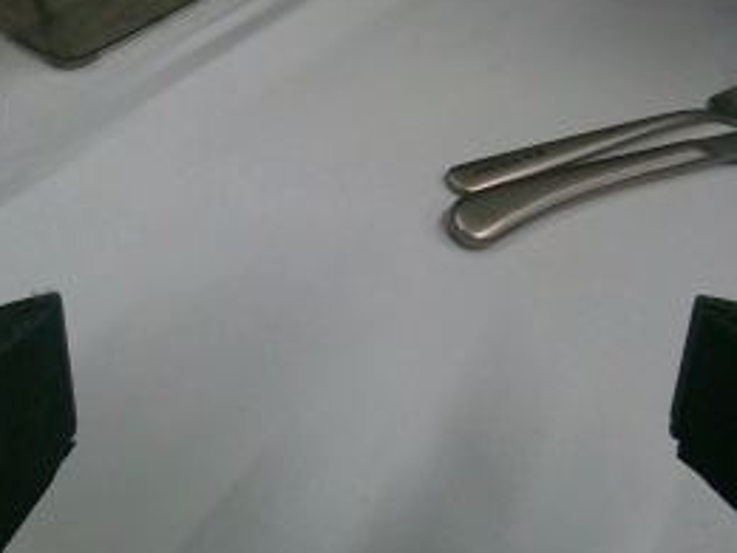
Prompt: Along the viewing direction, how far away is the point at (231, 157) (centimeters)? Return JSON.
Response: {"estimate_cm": 19.8}

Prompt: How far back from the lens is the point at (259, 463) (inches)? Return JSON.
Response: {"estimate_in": 5.4}

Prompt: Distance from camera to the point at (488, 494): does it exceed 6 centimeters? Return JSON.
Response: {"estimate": true}

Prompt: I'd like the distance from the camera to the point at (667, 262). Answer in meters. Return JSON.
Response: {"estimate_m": 0.201}

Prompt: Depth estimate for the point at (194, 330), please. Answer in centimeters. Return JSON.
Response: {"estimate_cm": 15.6}

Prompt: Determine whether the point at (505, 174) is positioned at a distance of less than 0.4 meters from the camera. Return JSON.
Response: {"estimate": true}

